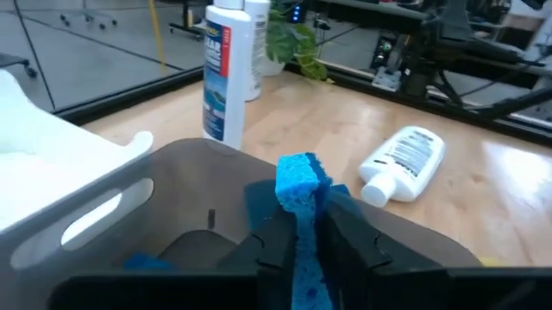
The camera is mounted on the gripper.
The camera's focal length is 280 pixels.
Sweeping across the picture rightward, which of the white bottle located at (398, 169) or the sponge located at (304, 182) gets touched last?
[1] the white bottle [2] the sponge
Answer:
[1] the white bottle
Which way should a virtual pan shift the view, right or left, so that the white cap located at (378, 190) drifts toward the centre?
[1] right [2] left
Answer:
[1] right
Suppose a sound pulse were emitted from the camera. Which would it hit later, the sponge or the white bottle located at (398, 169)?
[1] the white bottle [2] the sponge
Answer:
[1] the white bottle
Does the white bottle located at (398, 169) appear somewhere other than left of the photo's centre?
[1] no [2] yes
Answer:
[2] yes
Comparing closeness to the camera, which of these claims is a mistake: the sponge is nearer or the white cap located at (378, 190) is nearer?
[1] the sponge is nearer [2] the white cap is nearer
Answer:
[2] the white cap is nearer
